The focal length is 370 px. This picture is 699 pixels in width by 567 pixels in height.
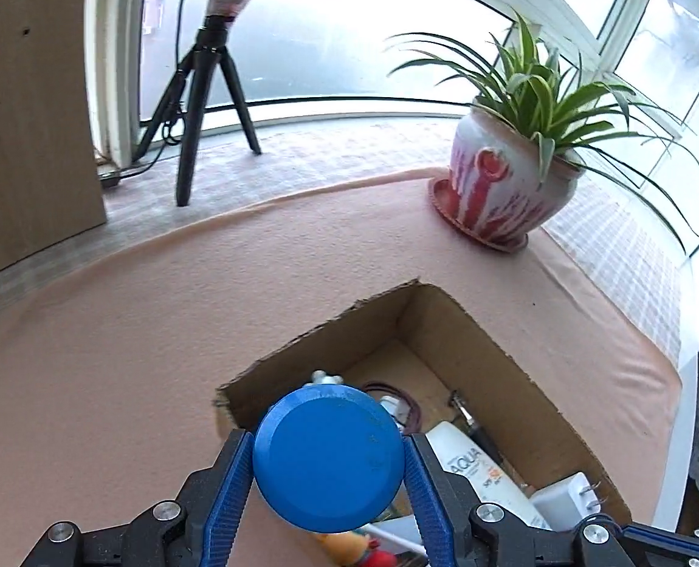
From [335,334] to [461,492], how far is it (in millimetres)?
149

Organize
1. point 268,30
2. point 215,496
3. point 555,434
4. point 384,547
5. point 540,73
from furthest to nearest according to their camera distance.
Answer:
point 268,30
point 540,73
point 555,434
point 384,547
point 215,496

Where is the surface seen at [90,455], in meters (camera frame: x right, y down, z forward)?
(-0.160, 0.101, 0.173)

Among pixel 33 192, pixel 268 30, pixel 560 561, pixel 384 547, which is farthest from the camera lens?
pixel 268 30

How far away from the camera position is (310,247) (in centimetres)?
35.1

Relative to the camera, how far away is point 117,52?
0.281 m

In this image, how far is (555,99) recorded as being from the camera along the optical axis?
0.313 meters

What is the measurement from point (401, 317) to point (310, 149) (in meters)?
0.320

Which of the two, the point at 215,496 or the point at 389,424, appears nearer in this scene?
the point at 215,496

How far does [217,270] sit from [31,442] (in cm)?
20.2

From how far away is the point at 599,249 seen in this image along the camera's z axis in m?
0.598

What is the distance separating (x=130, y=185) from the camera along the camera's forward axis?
14.15 inches

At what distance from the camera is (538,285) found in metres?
0.429

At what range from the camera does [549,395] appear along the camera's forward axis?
12.19 inches

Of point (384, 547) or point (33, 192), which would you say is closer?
point (384, 547)

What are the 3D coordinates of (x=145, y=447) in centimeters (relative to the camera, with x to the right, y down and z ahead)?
(-12.5, 9.7, 18.9)

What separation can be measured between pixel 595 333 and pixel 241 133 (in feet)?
1.797

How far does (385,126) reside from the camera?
648 millimetres

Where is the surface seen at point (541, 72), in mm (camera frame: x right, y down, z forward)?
(185, -211, 287)

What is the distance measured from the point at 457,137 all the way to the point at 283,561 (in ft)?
1.461

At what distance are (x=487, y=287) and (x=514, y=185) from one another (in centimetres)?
11.6

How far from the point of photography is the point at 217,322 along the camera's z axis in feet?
0.879

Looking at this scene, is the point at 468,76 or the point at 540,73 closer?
the point at 540,73
